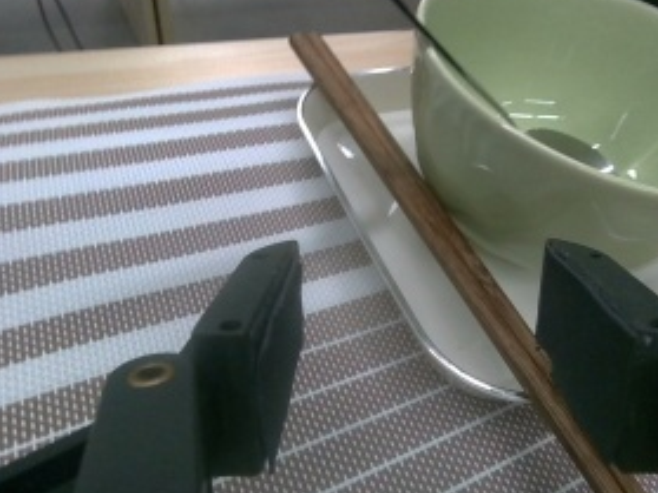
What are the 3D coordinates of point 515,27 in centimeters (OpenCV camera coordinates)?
(7.2, -8.4, 19.0)

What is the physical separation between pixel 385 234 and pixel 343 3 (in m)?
1.821

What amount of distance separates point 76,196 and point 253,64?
139mm

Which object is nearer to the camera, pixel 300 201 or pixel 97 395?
pixel 97 395

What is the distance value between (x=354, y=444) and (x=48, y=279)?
10.2 centimetres

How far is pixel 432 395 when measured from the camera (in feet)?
0.479

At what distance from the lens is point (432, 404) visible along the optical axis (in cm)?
14.4

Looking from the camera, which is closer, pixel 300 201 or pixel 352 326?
pixel 352 326

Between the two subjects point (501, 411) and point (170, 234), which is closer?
point (501, 411)

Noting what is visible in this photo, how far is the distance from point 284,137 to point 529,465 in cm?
14.8

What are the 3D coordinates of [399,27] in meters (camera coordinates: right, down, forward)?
(0.249, -0.761, 1.752)

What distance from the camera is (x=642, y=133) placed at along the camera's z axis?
191mm

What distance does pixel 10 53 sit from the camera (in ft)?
4.538

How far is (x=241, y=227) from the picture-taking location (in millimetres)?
179

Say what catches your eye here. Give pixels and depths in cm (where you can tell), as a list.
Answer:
- white dish [392, 274]
- chopstick [439, 229]: 15.7 cm

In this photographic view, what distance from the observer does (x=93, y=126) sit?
0.207m

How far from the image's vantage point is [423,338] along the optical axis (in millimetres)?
138

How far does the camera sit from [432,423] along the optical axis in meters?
0.141
